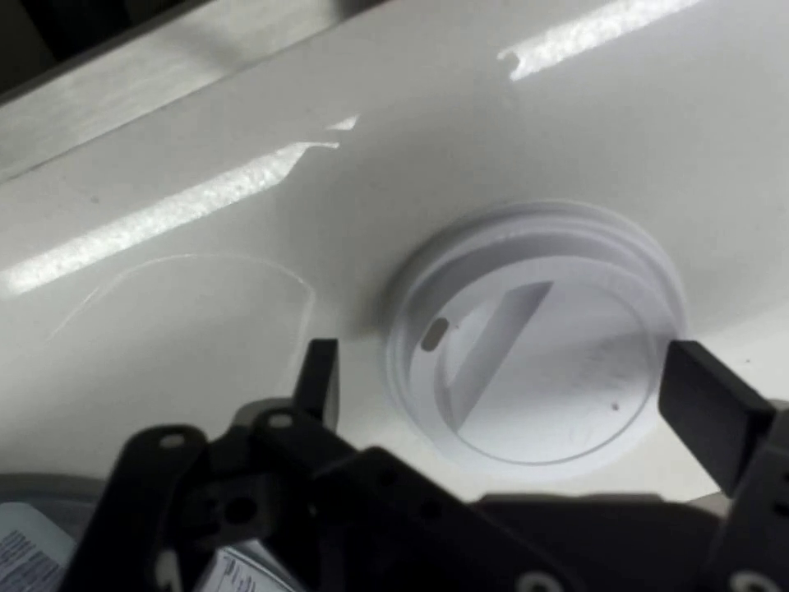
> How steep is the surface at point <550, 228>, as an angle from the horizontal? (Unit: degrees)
63
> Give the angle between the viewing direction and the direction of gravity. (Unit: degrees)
27
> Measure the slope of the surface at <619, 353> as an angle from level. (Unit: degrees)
2
